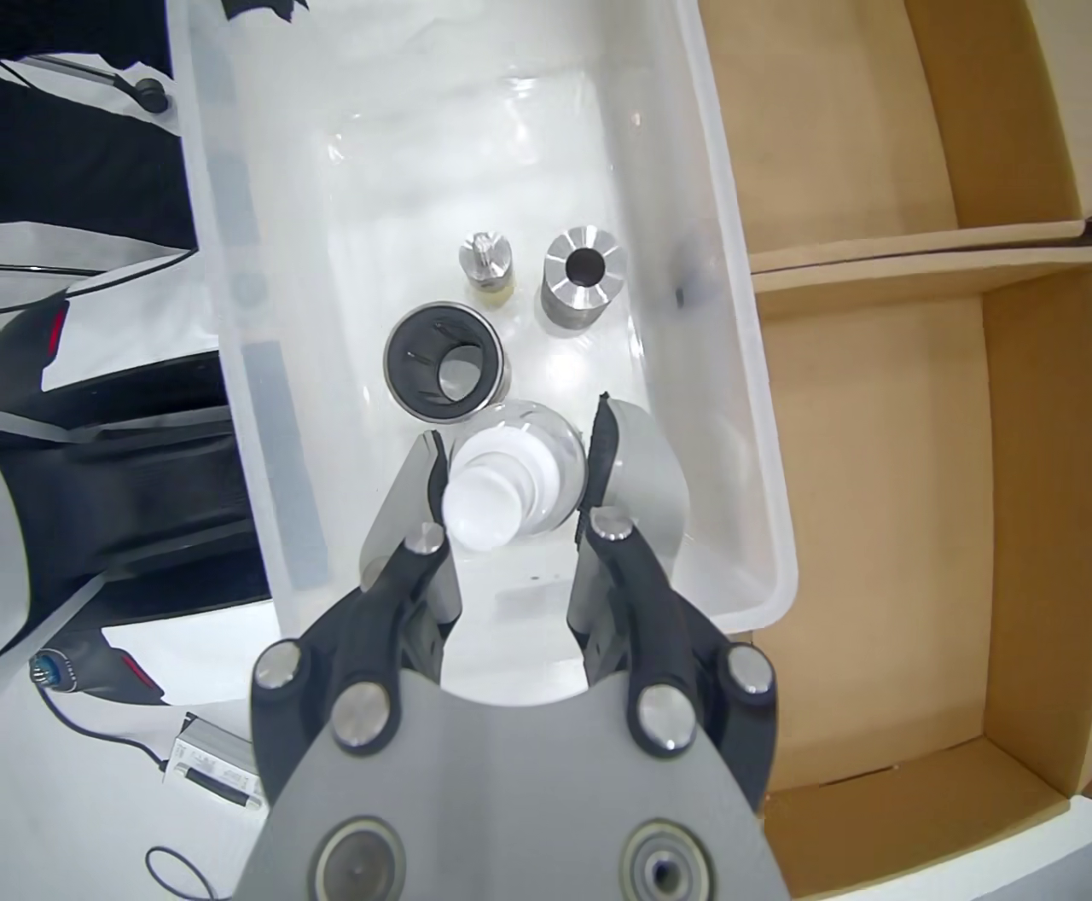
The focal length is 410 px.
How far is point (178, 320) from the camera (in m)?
0.456
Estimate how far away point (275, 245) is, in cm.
23.6
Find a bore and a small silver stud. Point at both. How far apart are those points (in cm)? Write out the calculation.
Bore: pixel (582, 279), depth ≈ 18.7 cm
Small silver stud: pixel (484, 261), depth ≈ 18.7 cm
Offset in the image plane ≈ 4.6 cm
Depth offset = 18.7 - 18.7 = 0.0 cm
Straight-line distance = √(offset in the image plane² + depth offset²) = √(4.6² + 0.0²) = 4.6 cm
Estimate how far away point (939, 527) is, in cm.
23.8
